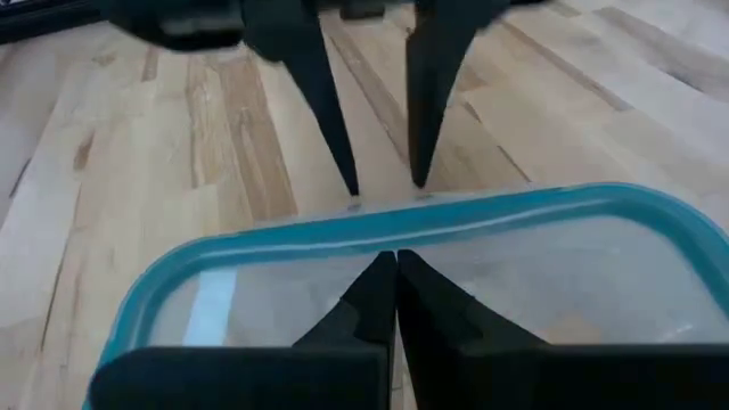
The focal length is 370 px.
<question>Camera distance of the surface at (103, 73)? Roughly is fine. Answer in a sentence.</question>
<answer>The camera depth at the surface at (103, 73) is 26 centimeters.</answer>
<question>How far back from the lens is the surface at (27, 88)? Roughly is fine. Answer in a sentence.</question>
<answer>From where the picture was taken, the surface at (27, 88) is about 26 centimeters away.</answer>
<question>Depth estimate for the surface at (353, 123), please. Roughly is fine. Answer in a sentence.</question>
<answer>The surface at (353, 123) lies at roughly 20 centimeters from the camera.</answer>
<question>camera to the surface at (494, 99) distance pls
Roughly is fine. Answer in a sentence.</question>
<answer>The surface at (494, 99) appears at a camera distance of 20 centimeters.</answer>
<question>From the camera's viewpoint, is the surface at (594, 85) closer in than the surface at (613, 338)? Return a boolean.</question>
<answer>False</answer>
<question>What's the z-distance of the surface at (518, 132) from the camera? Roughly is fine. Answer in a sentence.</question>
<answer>From the viewpoint of this photo, the surface at (518, 132) is 19 centimeters away.</answer>
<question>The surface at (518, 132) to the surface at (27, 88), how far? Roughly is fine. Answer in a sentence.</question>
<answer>Taking depth into account, the surface at (518, 132) and the surface at (27, 88) are 33 centimeters apart.</answer>
